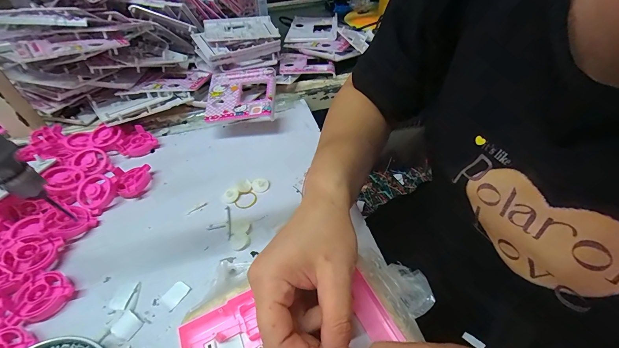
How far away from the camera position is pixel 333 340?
18.4 centimetres

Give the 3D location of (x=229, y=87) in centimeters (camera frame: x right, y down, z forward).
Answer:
(-14.0, -15.2, 50.4)

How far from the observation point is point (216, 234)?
1.162 feet

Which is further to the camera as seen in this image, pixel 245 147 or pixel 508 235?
pixel 245 147

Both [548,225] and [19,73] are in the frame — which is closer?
[548,225]

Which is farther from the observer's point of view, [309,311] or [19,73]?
[19,73]

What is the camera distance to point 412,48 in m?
0.266

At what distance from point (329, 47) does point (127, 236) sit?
1.726ft

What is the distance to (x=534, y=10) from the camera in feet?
0.567

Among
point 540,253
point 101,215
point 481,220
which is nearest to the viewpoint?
point 540,253

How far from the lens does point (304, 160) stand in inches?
16.90

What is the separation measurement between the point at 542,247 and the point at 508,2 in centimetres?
16.4

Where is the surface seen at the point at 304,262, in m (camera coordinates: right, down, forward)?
(-0.003, 0.059, 0.189)

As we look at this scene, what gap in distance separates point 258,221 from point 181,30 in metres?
0.496

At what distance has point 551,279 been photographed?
0.655 feet

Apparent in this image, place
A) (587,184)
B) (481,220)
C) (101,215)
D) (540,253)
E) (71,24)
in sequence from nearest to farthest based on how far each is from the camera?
1. (587,184)
2. (540,253)
3. (481,220)
4. (101,215)
5. (71,24)

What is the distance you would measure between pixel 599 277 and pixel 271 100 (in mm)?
420

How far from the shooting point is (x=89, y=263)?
0.336 m

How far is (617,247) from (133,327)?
38.5 centimetres

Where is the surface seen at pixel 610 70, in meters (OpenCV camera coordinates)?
(0.163, -0.056, 0.155)

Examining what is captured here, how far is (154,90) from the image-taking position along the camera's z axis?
0.507 metres

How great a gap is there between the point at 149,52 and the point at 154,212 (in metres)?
0.390

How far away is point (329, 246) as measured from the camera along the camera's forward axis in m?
0.196
